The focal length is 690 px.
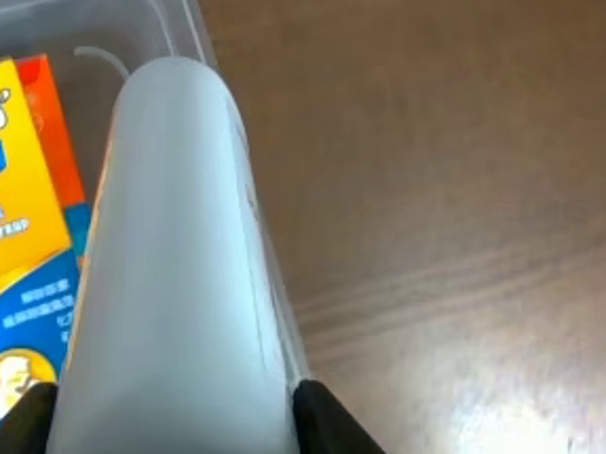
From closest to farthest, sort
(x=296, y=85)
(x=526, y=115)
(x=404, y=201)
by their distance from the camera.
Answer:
(x=296, y=85) < (x=404, y=201) < (x=526, y=115)

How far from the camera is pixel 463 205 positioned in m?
0.40

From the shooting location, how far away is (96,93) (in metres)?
0.33

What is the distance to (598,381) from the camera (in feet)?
1.44

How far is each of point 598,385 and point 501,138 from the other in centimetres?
15.6

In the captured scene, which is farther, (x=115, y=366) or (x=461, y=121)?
(x=461, y=121)

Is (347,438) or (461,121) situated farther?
(461,121)

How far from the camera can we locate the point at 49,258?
23.8 cm

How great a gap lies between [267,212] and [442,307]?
0.373 feet

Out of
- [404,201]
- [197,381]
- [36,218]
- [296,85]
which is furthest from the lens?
[404,201]

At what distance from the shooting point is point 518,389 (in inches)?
16.47

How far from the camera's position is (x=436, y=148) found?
39.4cm

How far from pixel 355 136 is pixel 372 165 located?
1.9cm

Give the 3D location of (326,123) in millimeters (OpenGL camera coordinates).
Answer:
(11, 56, -371)

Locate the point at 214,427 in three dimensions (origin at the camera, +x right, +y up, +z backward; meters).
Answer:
(-0.009, -0.020, -0.068)

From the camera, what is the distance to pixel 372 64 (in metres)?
0.38

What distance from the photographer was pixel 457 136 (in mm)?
399

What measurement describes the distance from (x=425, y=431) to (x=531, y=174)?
6.16 inches

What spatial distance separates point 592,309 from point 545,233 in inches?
2.12

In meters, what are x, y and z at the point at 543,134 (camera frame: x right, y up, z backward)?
(0.136, 0.054, -0.419)

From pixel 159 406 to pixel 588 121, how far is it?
0.41 metres

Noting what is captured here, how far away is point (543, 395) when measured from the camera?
0.42m

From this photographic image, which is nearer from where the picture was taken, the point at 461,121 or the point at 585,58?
the point at 461,121
